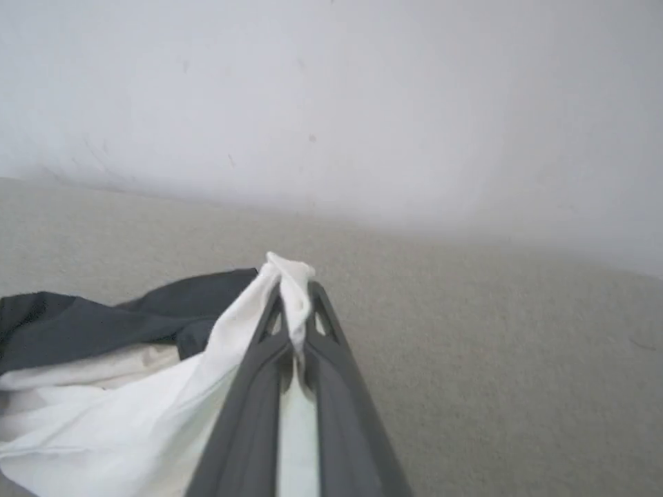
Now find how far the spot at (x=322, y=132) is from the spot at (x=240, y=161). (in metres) Looks like 0.134 metres.
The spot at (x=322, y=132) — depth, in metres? It's roughly 0.408 metres from the lens.
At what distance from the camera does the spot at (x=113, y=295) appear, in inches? Roughly 11.7 inches from the viewpoint.
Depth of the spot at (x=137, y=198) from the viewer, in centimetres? Its depth is about 41.6 centimetres.
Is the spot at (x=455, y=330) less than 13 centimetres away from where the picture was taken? Nope.
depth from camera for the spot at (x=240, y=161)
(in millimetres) Depth: 470 millimetres.
